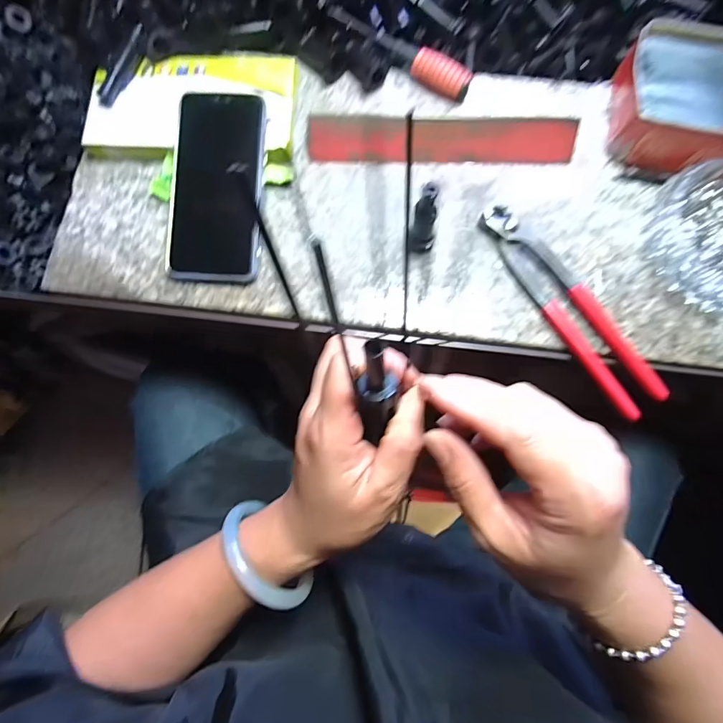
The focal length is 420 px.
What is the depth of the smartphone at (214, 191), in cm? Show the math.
Opposite edges: (221, 93), (211, 283)
True span across the view: about 15.8 cm
Apparent span = sqrt((221 - 211)^2 + (283 - 93)^2) = 190 px
Distance from the camera = focal length * true span / apparent span = 420 * 15.8 / 190 = 34.9 cm
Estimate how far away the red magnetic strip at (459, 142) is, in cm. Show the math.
Opposite edges: (306, 138), (575, 140)
True span across the view: about 24.2 cm
Apparent span = sqrt((575 - 306)^2 + (140 - 138)^2) = 269 px
Distance from the camera = focal length * true span / apparent span = 420 * 24.2 / 269 = 37.8 cm
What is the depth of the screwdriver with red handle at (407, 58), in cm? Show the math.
Opposite edges: (326, 13), (468, 89)
True span across the view: about 14.6 cm
Apparent span = sqrt((468 - 326)^2 + (89 - 13)^2) = 161 px
Distance from the camera = focal length * true span / apparent span = 420 * 14.6 / 161 = 38.1 cm
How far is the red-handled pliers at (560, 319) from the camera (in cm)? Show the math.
Opposite edges: (480, 214), (640, 415)
True span across the view: about 20.4 cm
Apparent span = sqrt((640 - 480)^2 + (415 - 214)^2) = 257 px
Distance from the camera = focal length * true span / apparent span = 420 * 20.4 / 257 = 33.3 cm
